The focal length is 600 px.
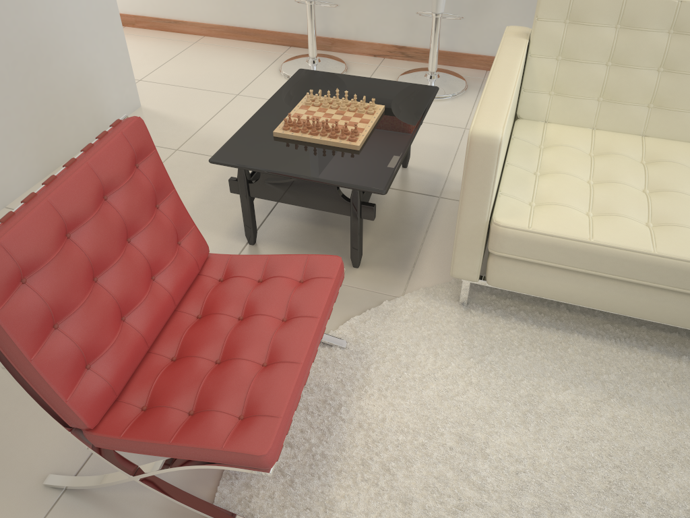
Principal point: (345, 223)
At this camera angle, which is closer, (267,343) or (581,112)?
(267,343)

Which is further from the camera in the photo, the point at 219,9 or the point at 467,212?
the point at 219,9

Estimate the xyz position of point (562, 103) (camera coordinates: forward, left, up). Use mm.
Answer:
(2355, -858, 474)

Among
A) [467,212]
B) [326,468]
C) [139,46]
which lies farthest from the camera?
[139,46]

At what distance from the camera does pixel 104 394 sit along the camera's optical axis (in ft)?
4.77

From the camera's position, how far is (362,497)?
1.63 metres

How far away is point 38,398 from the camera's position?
1391mm

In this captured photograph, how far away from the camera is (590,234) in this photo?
72.3 inches

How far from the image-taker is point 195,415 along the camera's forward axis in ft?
4.73

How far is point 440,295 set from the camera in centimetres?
224

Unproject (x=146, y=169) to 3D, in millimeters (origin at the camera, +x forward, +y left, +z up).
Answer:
(1699, 565, 154)

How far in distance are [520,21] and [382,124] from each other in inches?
69.2

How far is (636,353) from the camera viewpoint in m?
2.02

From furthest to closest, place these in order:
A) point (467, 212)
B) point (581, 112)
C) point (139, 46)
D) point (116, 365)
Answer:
1. point (139, 46)
2. point (581, 112)
3. point (467, 212)
4. point (116, 365)

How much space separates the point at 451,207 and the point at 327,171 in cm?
77

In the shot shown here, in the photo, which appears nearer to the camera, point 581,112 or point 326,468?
point 326,468

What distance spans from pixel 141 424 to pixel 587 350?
1.45 meters

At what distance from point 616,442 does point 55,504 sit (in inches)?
62.8

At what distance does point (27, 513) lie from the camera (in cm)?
160

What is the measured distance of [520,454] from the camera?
172 cm

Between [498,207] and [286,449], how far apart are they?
101cm

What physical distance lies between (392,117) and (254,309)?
116 cm

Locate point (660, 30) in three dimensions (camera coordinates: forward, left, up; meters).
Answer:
(2.17, -1.15, 0.70)
